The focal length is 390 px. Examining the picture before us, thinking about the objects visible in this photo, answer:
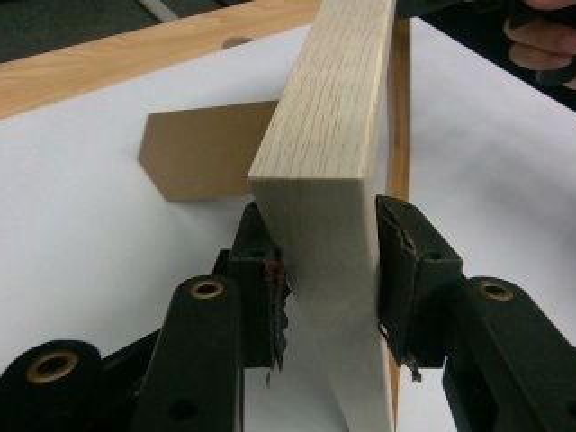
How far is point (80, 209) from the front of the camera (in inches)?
10.44

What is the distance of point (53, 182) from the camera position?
27.4cm

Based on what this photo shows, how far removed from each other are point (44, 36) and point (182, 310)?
173.7 centimetres

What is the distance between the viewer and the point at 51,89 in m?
0.358

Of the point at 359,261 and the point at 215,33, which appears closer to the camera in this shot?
the point at 359,261

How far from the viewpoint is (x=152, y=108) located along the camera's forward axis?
33.7cm

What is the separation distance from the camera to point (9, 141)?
0.289m

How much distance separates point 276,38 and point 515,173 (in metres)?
0.294

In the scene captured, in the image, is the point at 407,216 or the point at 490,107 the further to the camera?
the point at 490,107

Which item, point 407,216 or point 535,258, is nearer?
point 407,216

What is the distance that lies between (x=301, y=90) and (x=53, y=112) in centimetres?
30.0

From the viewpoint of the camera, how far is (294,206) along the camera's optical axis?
76mm

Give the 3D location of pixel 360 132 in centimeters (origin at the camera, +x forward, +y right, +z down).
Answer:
(7.7, 1.4, -1.6)

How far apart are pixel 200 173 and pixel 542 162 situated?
1.125 ft

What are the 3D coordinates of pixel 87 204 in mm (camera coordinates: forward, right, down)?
(268, -138, -8)

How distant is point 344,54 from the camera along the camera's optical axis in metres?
0.099

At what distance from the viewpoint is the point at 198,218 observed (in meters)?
0.278

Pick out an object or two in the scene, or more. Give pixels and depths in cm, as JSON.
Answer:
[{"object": "brown cardboard easel stand", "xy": [202, 161], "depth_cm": 27.8}]
